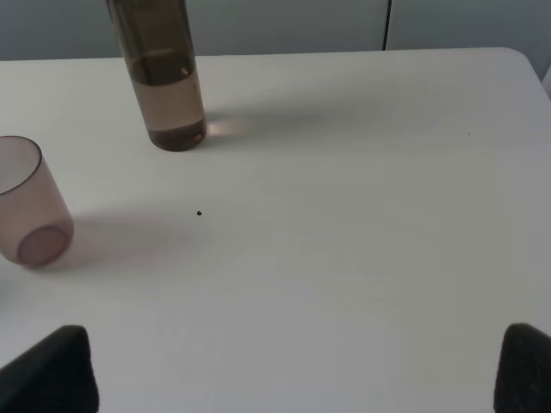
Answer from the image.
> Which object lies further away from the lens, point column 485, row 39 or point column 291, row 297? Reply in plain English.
Looks like point column 485, row 39.
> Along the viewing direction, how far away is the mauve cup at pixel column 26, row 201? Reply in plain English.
Looks like 37.6 centimeters.
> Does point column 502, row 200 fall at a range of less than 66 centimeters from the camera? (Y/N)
Y
